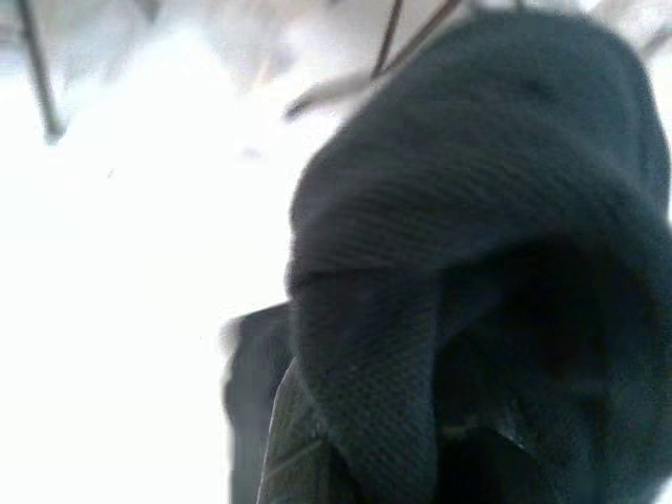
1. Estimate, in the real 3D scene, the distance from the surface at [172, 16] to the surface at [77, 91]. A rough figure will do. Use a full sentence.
The surface at [172, 16] and the surface at [77, 91] are 29 centimetres apart.
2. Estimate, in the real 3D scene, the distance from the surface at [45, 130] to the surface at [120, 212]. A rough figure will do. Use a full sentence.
The surface at [45, 130] and the surface at [120, 212] are 27 centimetres apart.
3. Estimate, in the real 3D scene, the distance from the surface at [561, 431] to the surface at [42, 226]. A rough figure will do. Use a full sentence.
The surface at [561, 431] and the surface at [42, 226] are 97 centimetres apart.
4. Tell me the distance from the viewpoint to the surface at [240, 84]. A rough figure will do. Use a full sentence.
The surface at [240, 84] has a depth from the camera of 94 centimetres.
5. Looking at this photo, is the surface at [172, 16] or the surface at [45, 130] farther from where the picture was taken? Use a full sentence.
Of the surface at [172, 16] and the surface at [45, 130], the more remote from the camera is the surface at [172, 16].
